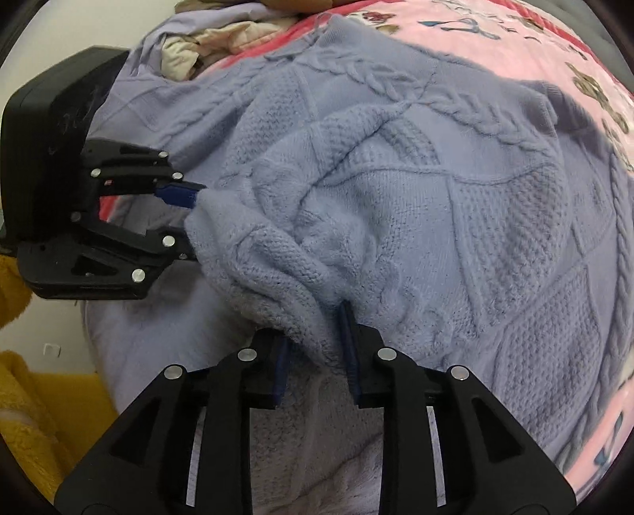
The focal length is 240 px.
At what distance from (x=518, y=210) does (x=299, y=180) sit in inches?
5.91

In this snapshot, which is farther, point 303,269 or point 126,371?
point 126,371

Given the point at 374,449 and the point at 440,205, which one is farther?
the point at 440,205

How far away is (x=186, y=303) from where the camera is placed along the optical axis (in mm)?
163

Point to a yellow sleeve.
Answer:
(35, 415)

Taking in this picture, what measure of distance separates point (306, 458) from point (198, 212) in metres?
0.156

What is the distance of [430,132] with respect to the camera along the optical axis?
14.7cm

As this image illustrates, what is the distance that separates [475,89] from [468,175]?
0.330 ft

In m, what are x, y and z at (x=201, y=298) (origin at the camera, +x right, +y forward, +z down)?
(-0.082, 0.159, 0.035)

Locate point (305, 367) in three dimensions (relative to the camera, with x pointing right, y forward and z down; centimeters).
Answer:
(-0.6, 12.1, 6.3)

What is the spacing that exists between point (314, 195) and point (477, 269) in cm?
10.7

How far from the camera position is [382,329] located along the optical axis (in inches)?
4.33

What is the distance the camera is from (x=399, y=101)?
16.8 centimetres

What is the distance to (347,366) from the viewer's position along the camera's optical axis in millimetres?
76

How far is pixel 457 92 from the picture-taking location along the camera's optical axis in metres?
0.151

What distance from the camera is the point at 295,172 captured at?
0.134 m

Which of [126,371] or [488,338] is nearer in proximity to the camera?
[488,338]

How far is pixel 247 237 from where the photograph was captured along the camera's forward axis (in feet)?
0.323
